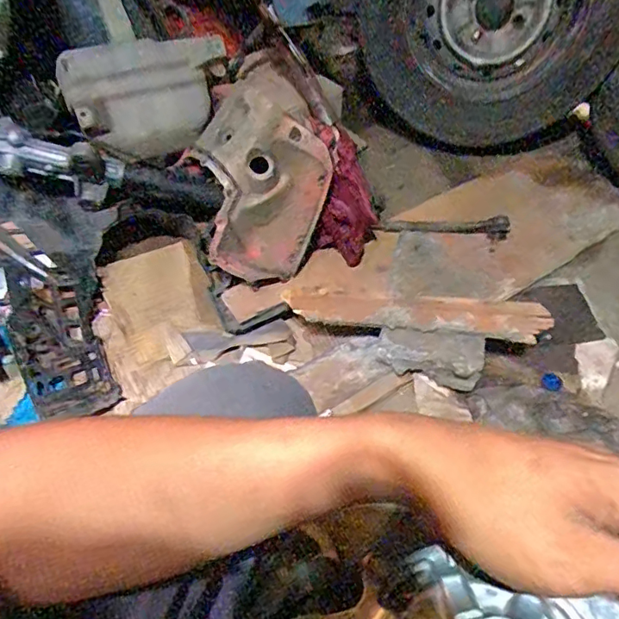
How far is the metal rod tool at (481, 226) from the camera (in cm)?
100.3
